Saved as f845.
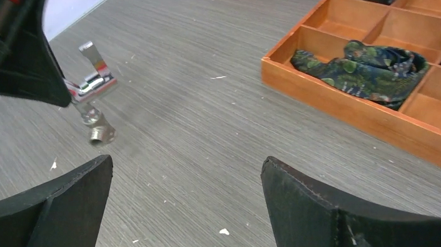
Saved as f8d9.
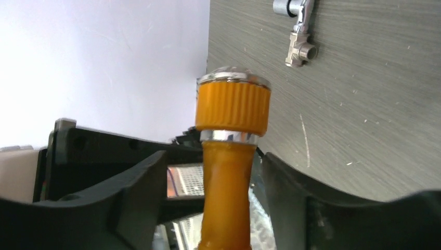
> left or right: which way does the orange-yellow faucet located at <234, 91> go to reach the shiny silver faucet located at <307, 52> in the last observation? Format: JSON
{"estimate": "right"}
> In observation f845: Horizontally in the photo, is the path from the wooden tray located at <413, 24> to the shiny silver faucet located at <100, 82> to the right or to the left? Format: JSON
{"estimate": "left"}
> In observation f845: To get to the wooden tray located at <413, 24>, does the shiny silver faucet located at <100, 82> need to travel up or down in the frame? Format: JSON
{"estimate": "up"}
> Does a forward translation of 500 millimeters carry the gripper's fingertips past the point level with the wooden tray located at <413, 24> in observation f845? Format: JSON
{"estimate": true}
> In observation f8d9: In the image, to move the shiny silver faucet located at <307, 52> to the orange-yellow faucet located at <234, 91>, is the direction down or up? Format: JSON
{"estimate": "down"}
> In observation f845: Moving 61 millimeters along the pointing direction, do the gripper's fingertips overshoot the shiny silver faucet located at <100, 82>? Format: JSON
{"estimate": false}
